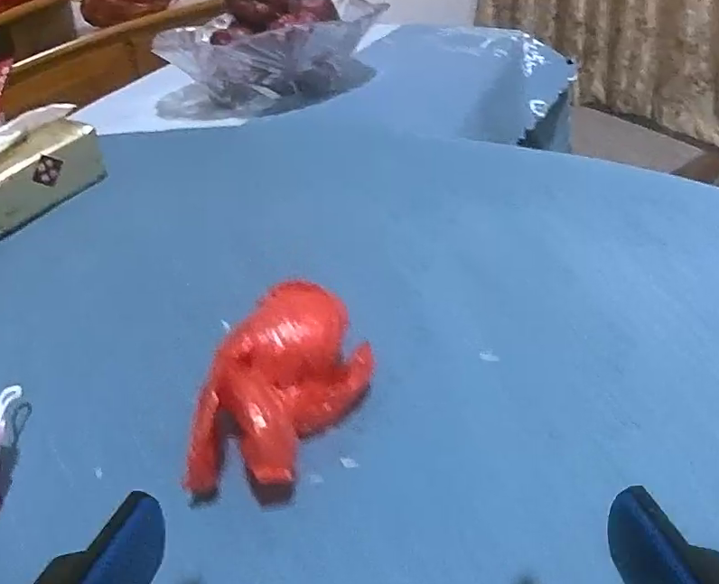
Input: Does the gap between the lens and the point at 115,247 exceed 20 centimeters?
Output: Yes.
Input: which is nearer, the point at 463,9 or the point at 593,421
Reply in plain English.
Output: The point at 593,421 is closer to the camera.
Input: Find the distance between the point at 404,465 and the camera. [cm] Reply in plain English.
Output: It's roughly 19.3 centimeters from the lens.
Input: Find the distance between the point at 364,4 and the camera. [cm] Reply in plain English.
Output: The camera is 61.2 centimeters from the point at 364,4.
